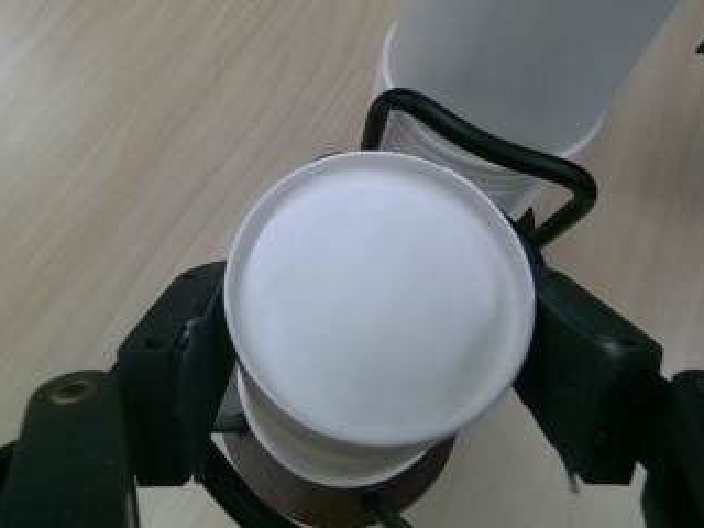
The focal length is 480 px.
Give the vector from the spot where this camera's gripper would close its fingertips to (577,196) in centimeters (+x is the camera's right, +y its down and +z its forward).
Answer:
(5.9, -2.6, 2.0)

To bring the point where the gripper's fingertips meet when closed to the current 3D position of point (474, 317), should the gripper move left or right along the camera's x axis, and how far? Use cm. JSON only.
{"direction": "right", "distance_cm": 1.9}

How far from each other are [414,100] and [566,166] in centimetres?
4.3

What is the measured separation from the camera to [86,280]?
23.1 cm

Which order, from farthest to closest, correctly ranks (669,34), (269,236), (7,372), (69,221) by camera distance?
(669,34), (69,221), (7,372), (269,236)

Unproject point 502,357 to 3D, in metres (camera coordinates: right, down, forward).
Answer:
(0.025, 0.016, 0.082)

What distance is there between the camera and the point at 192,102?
273mm

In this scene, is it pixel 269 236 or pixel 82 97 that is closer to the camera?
pixel 269 236

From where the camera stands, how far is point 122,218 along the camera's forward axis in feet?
0.801

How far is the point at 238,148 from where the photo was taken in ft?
0.871

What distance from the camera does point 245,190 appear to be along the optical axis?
0.257 m

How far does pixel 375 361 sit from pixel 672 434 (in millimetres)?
41

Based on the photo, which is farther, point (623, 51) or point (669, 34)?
point (669, 34)

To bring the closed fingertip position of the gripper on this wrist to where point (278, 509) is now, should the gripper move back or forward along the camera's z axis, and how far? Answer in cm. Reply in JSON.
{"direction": "forward", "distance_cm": 8.1}

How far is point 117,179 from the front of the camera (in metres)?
0.252

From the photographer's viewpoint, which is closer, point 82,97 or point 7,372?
point 7,372

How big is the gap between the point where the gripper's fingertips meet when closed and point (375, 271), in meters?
0.029

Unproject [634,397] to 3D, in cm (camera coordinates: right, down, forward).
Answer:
(4.0, 1.9, 7.0)

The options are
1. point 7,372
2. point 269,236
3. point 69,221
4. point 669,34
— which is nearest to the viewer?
point 269,236

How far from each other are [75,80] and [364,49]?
0.175m

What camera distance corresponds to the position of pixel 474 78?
0.401 ft

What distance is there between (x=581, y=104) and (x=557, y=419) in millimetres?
88

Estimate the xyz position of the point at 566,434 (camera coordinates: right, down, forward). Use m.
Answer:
(0.035, 0.028, 0.079)

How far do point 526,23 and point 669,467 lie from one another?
0.089 m

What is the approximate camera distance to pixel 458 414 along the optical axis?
0.078 m

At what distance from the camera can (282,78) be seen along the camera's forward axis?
0.285m

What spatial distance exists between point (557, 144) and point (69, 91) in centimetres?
26.6
